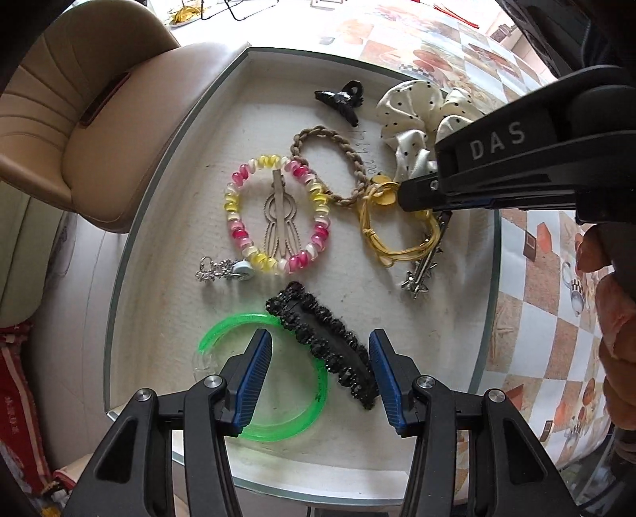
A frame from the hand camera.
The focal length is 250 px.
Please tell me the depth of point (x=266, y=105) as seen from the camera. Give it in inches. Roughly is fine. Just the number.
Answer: 6
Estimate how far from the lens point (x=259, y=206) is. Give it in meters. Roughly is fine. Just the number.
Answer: 0.14
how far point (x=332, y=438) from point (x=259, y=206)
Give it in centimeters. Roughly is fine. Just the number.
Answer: 15
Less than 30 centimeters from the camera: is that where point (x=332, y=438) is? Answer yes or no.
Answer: yes
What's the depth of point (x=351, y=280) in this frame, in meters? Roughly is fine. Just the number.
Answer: 0.14
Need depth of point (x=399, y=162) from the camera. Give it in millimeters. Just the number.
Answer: 140
